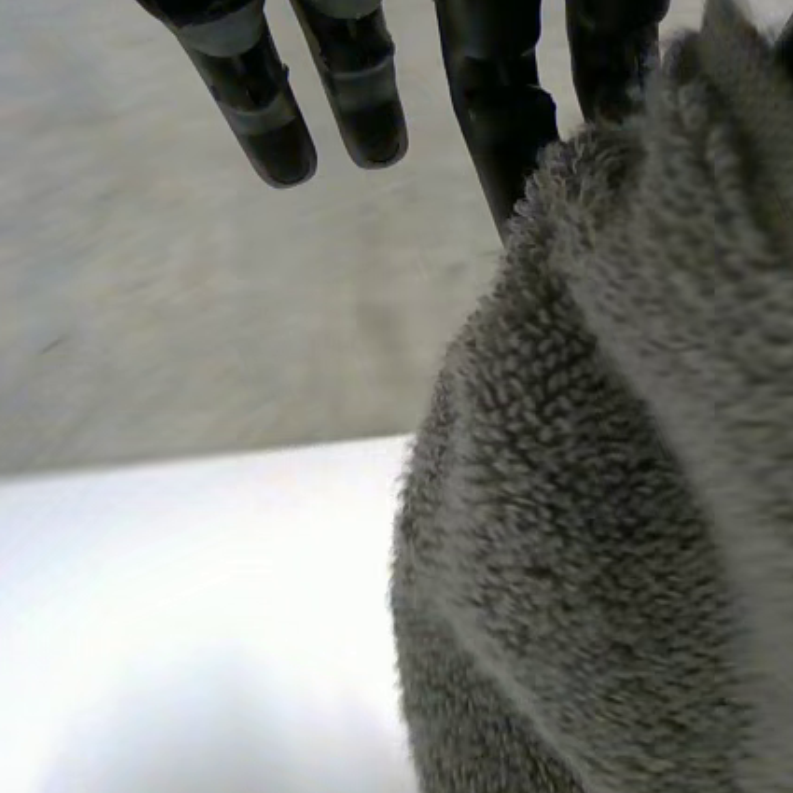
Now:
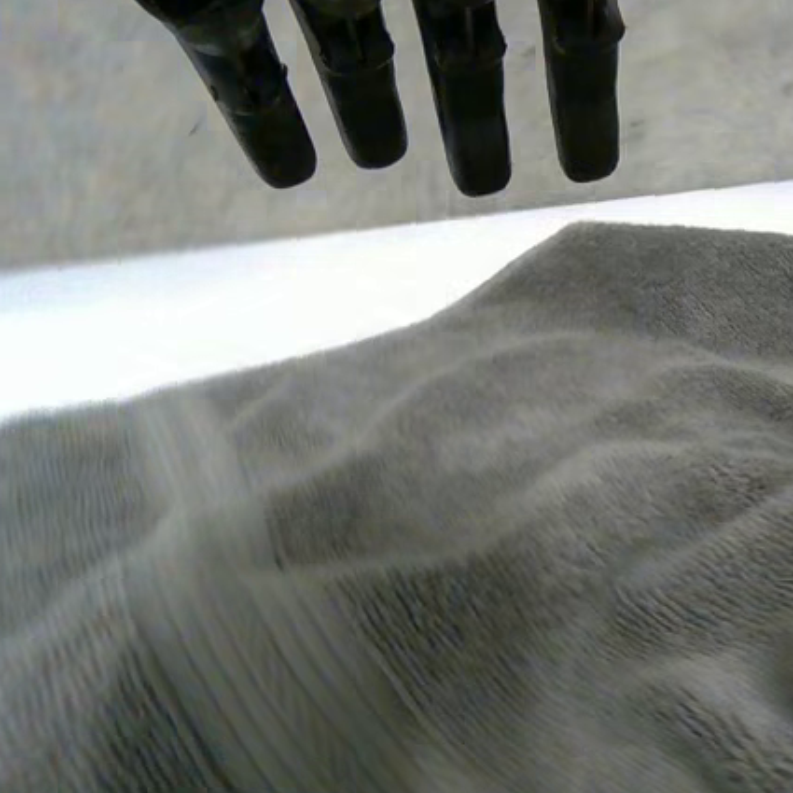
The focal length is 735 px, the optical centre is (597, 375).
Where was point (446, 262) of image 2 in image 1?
[338, 511]
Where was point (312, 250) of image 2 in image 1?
[181, 485]
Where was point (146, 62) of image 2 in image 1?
[5, 269]
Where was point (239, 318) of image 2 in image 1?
[49, 607]
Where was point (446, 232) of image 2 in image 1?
[346, 461]
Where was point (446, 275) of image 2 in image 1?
[334, 534]
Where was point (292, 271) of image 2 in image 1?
[145, 520]
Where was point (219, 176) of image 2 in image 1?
[79, 393]
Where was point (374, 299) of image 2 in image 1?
[236, 575]
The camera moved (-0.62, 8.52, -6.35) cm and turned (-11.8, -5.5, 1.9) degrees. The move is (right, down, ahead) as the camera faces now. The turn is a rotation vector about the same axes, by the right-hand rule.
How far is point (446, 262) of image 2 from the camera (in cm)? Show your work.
Match in image 1: (338, 511)
Lens distortion: small
Corrected for the turn = (338, 511) rotated by (11.8, 5.5, -1.9) degrees = (421, 363)
Shift in y = 363 − 262 = 101 px
Pixels from centre = 363 − 375 = -12 px
Depth = (focal length × move down − pixels from centre × move ahead) / shift = (735 × 8.52 − (-12) × (-6.35)) / 101 = (6262.2 − 76.2) / 101 = 6186 / 101 = 61.2 cm
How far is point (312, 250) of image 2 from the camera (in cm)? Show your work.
Match in image 1: (181, 485)
Lens distortion: small
Corrected for the turn = (181, 485) rotated by (11.8, 5.5, -1.9) degrees = (275, 343)
Shift in y = 343 − 250 = 93 px
Pixels from centre = 343 − 375 = -32 px
Depth = (focal length × move down − pixels from centre × move ahead) / shift = (735 × 8.52 − (-32) × (-6.35)) / 93 = (6262.2 − 203.2) / 93 = 6059 / 93 = 65.2 cm
